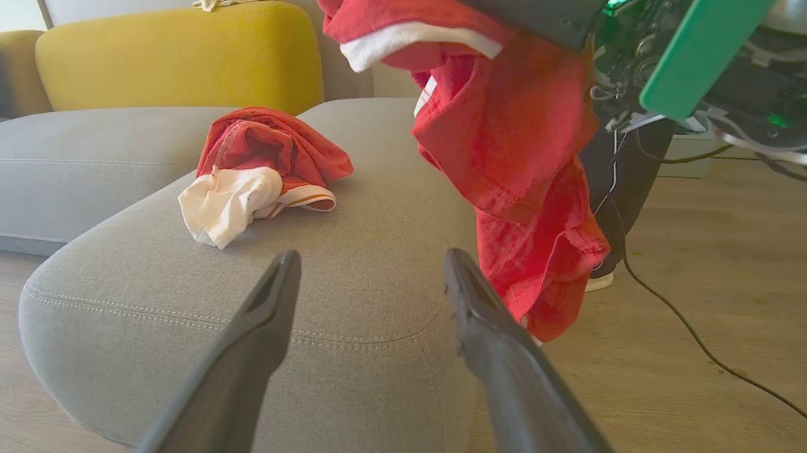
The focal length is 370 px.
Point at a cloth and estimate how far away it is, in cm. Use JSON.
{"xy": [268, 167], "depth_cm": 46.5}
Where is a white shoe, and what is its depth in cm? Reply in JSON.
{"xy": [599, 285], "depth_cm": 88.8}
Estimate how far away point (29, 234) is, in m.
0.96
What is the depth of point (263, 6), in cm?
111.9
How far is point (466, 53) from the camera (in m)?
0.17
